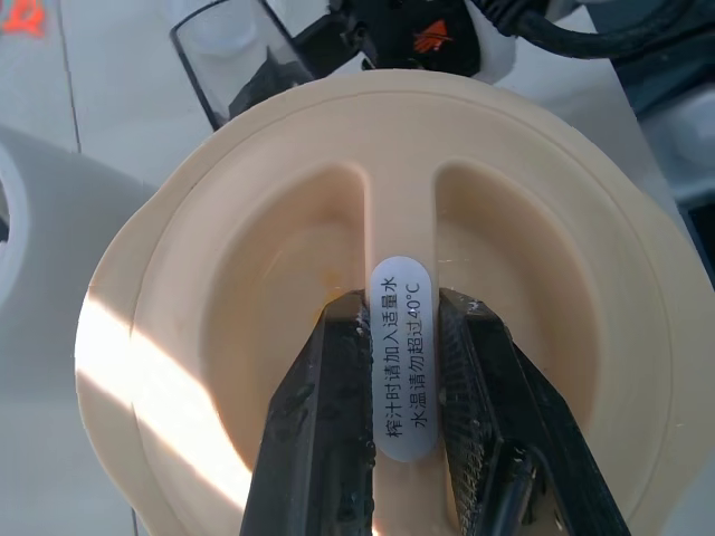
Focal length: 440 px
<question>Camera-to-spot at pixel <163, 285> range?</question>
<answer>Measured from the camera, the spot at pixel <163, 285> is 0.102 m away.</answer>
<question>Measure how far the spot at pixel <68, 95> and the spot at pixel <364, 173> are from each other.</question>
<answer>The distance from the spot at pixel <68, 95> to the spot at pixel <364, 173> is 0.337 m.</answer>
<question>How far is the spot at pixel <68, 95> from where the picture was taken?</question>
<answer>The estimated depth of the spot at pixel <68, 95> from the camera is 0.335 m.</answer>
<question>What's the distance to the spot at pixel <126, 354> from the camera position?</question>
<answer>The spot at pixel <126, 354> appears at a camera distance of 0.099 m.</answer>
